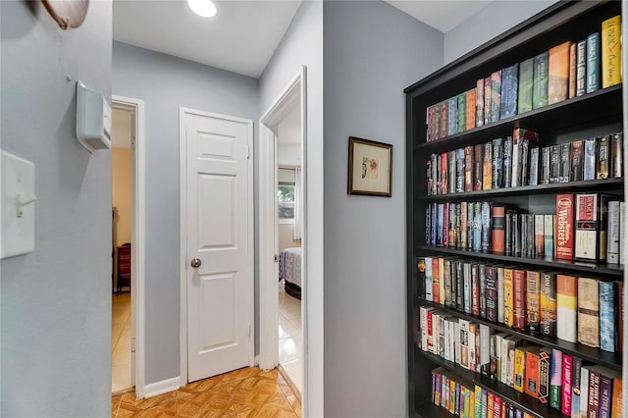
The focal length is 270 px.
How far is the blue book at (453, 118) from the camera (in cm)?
141.8
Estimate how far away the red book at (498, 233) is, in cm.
126.2
